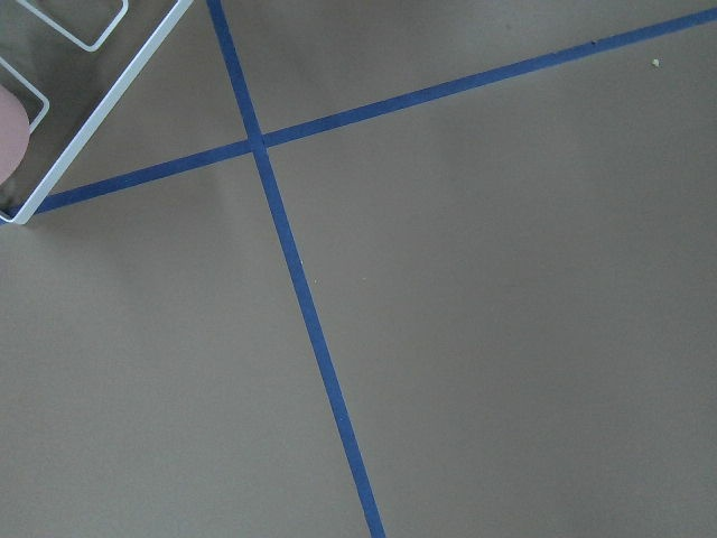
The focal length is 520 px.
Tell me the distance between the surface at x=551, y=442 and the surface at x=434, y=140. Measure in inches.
9.4 in
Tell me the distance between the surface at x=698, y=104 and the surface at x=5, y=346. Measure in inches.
21.3 in
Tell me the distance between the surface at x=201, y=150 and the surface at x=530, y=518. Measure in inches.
14.1 in
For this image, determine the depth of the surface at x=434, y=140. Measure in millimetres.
386 mm
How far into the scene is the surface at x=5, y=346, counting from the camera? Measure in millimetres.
355 mm
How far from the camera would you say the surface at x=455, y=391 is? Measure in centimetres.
38.1 cm
